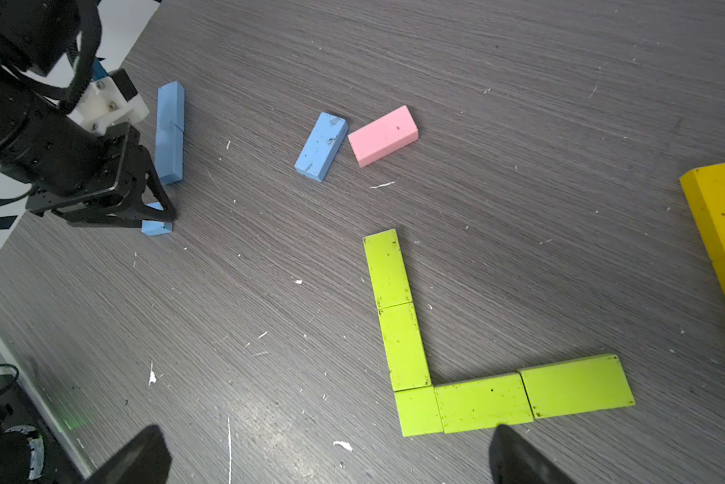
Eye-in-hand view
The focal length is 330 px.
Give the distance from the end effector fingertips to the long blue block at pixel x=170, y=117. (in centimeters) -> 41.7 cm
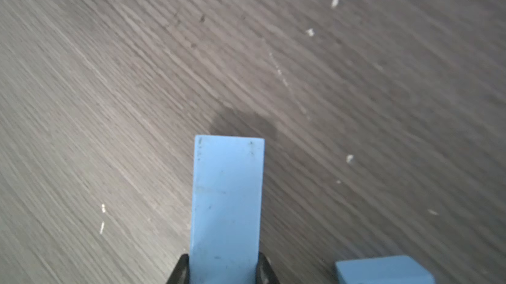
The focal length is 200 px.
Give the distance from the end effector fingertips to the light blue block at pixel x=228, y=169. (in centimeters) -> 4.5 cm
